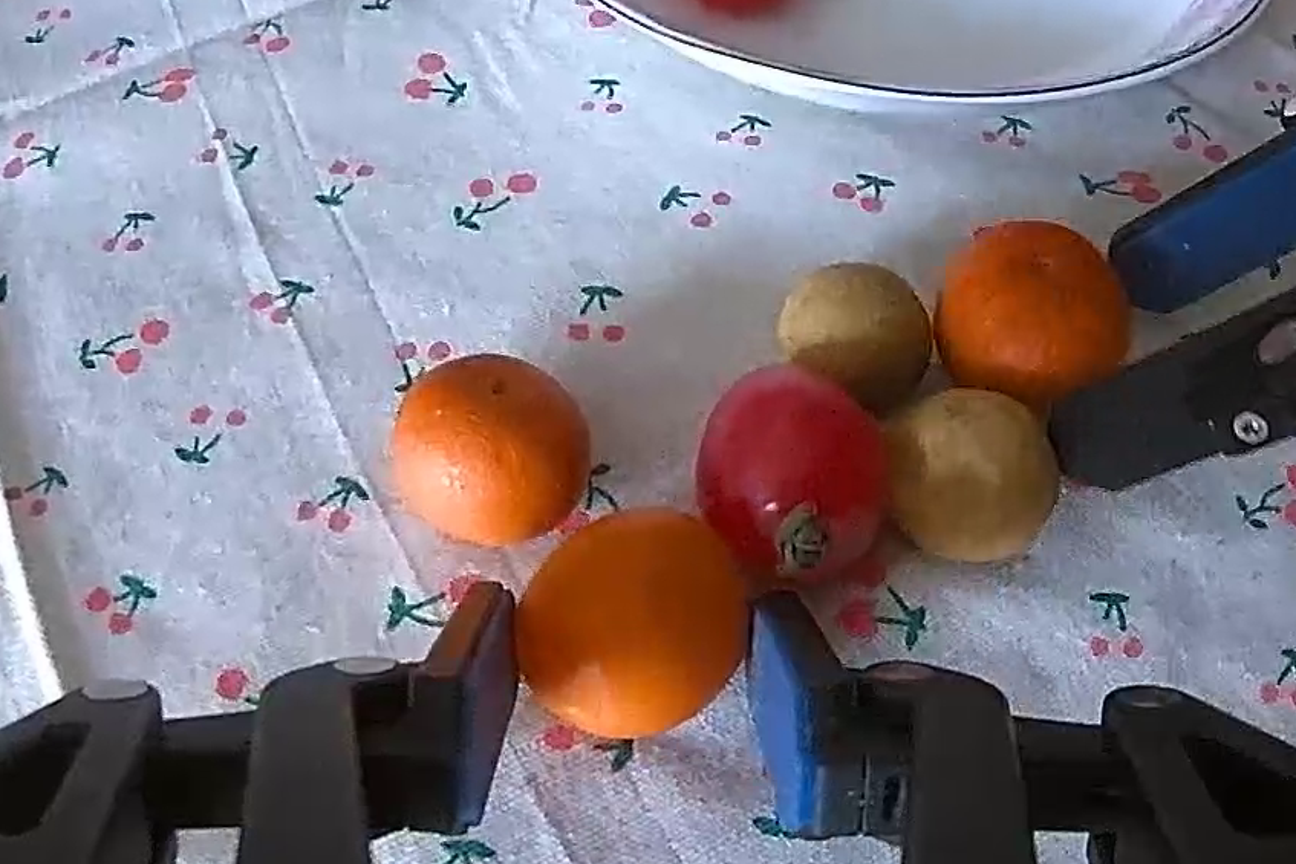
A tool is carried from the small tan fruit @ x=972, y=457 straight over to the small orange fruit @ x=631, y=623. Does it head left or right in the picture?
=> left
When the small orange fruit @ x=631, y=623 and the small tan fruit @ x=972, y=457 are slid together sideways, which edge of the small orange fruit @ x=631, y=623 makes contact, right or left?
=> right
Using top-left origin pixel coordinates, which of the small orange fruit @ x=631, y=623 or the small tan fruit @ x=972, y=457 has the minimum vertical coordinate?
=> the small tan fruit
